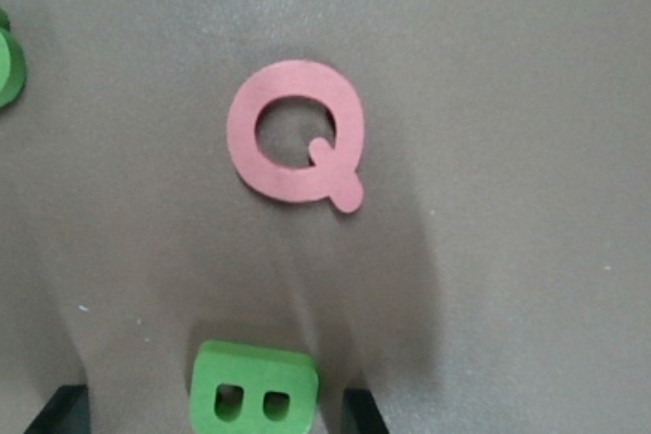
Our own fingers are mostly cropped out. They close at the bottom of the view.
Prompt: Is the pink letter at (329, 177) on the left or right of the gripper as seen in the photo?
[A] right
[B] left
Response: A

